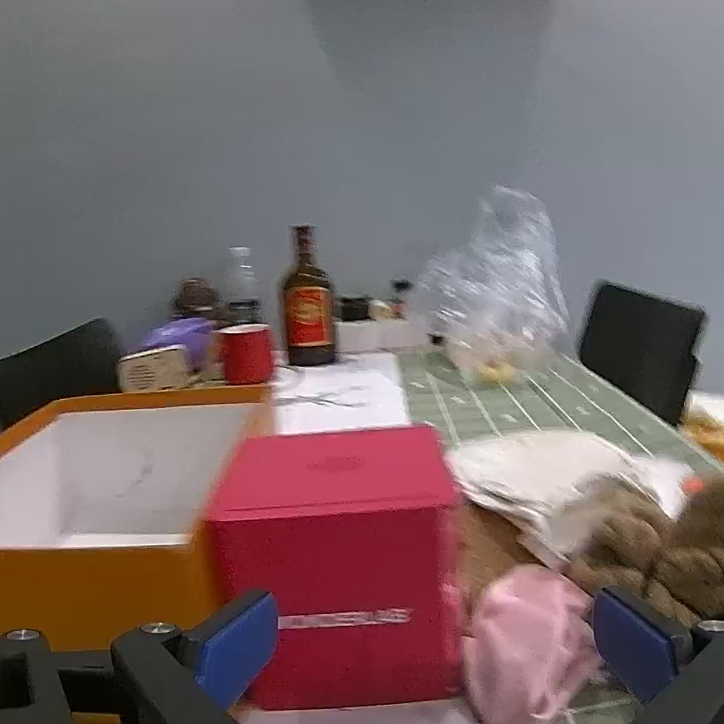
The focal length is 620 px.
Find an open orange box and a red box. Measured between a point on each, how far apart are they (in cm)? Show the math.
Open orange box: pixel (41, 524), depth ~ 44.7 cm
Red box: pixel (341, 559), depth ~ 28.0 cm
Difference in the image plane ~ 28.9 cm
Depth difference = 44.7 - 28.0 = 16.7 cm
Total distance = sqrt(difference in the image plane**2 + depth difference**2) = sqrt(28.9**2 + 16.7**2) = 33.4 cm
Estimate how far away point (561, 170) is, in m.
1.201
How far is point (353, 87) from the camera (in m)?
1.091
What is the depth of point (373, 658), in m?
0.301
